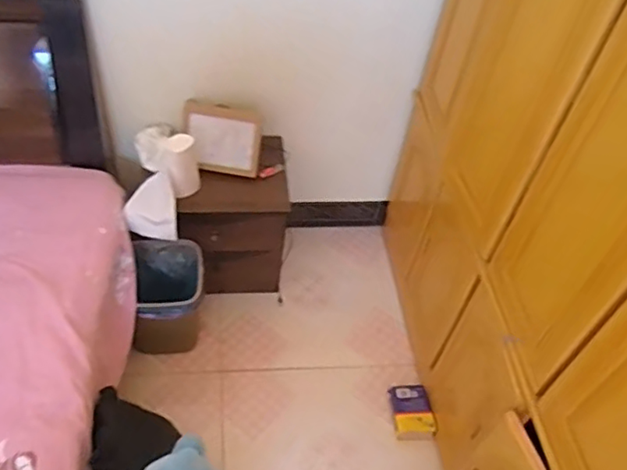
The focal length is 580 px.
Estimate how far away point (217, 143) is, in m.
1.585
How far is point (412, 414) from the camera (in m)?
1.609
